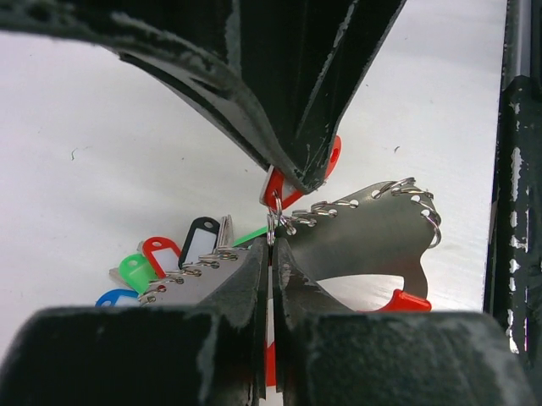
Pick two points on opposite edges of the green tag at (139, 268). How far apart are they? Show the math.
Actual size ≈ 1.7 cm
Edge pixels: (127, 282), (147, 261)
Size in pixels = √((147 - 127)² + (282 - 261)²) = 29 px
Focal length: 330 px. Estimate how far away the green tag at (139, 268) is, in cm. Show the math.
Distance = focal length · actual size / size in pixels = 330 · 1.7 / 29 = 19.3 cm
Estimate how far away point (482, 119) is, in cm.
26.2
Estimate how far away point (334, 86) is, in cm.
10.5
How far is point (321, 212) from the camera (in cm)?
14.8
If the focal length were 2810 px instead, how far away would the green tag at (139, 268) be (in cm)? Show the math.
Distance = focal length · actual size / size in pixels = 2810 · 1.7 / 29 = 164.7 cm
